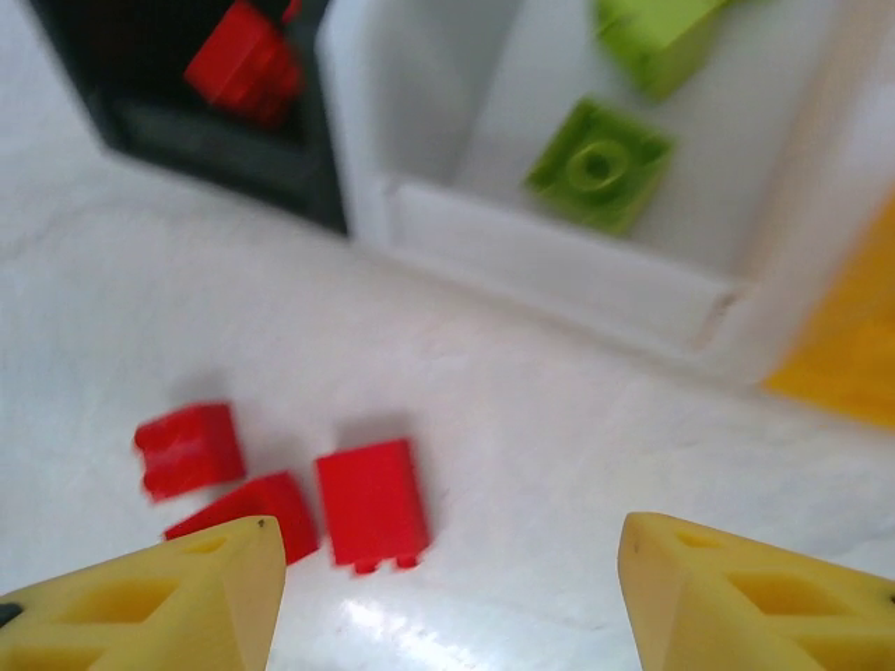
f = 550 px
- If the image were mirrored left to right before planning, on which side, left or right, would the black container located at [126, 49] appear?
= right
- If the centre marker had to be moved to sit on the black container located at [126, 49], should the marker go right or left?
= left
